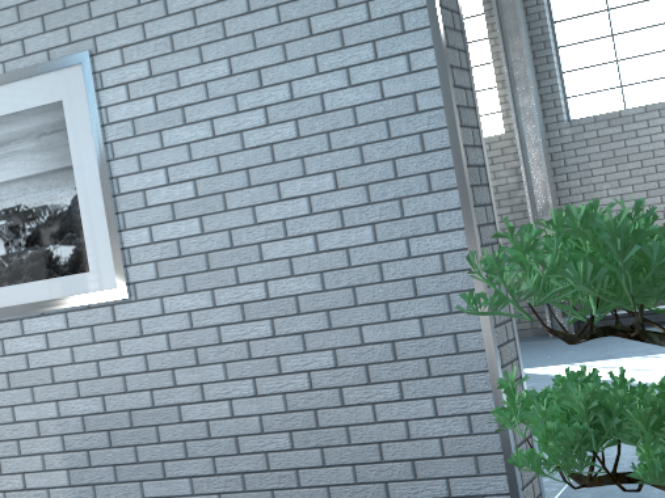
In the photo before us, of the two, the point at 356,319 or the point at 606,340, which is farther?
the point at 606,340

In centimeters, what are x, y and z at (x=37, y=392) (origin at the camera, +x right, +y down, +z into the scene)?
(-124, 60, 487)

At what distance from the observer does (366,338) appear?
4.25 meters

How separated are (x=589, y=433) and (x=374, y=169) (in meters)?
3.39

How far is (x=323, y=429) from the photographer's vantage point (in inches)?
171

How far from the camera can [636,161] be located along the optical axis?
10958mm

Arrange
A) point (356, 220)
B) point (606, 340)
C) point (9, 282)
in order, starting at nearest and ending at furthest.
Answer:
point (356, 220) → point (9, 282) → point (606, 340)

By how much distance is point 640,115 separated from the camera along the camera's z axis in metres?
10.9

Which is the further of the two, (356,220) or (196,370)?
(196,370)

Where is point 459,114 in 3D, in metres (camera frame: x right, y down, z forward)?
(0.45, -0.48, 4.12)

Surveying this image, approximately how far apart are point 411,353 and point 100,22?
1821 mm

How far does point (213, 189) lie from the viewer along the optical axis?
176 inches

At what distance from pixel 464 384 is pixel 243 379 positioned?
2.91 feet

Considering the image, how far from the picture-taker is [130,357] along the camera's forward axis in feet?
15.3

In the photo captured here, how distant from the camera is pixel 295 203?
4331 millimetres

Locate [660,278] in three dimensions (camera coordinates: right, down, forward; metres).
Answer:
(0.20, 0.02, 0.72)

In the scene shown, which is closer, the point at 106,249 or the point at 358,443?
the point at 358,443

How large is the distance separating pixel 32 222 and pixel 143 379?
0.82m

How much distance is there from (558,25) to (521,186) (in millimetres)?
1615

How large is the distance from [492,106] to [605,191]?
4.76 feet

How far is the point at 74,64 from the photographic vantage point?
4.67 meters

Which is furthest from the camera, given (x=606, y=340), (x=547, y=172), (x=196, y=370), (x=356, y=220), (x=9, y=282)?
(x=547, y=172)

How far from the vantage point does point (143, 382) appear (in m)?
4.65
